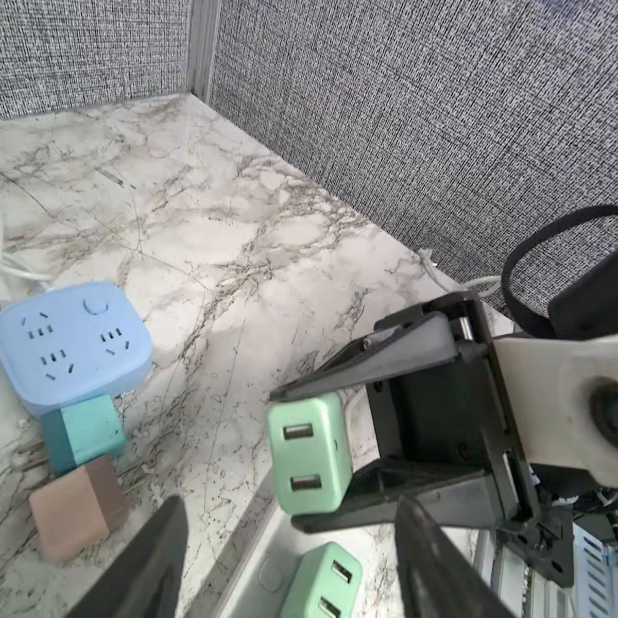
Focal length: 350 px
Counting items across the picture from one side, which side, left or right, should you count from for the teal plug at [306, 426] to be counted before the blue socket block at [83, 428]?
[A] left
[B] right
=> [B] right
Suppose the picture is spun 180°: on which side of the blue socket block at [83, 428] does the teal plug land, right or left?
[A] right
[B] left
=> [B] left
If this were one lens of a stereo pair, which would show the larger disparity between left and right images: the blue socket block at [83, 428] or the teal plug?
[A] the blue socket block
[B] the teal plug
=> [B] the teal plug
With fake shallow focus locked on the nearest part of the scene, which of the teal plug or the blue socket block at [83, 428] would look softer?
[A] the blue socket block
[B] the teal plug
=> [A] the blue socket block
